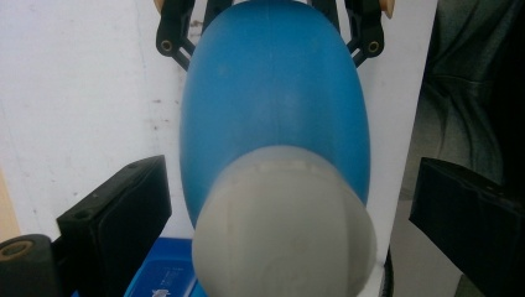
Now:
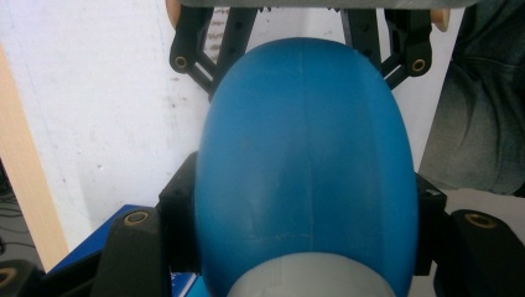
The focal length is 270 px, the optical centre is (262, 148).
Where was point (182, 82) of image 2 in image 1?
[165, 103]
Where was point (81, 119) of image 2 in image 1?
[56, 144]
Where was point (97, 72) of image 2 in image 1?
[74, 95]
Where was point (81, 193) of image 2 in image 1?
[53, 224]
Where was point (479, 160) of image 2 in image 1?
hidden
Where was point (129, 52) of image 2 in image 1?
[109, 75]
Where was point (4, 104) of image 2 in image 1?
out of view
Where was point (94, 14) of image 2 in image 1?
[73, 37]
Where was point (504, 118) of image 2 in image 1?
[474, 130]
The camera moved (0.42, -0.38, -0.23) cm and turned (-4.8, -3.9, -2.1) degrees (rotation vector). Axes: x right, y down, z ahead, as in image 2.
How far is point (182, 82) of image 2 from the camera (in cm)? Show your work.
Same point in image 1: (165, 103)
Lens distortion: small
With the camera's turn undone = (165, 103) rotated by (4.8, 3.9, 2.1) degrees = (186, 77)
Disparity in y = 77 − 82 = -5 px, too small to triangulate
Estimated depth ≈ 30.9 cm
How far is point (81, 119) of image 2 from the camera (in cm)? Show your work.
Same point in image 1: (56, 144)
Lens distortion: small
With the camera's turn undone = (56, 144) rotated by (4.8, 3.9, 2.1) degrees = (83, 115)
Disparity in y = 115 − 119 = -4 px, too small to triangulate
Estimated depth ≈ 34.5 cm
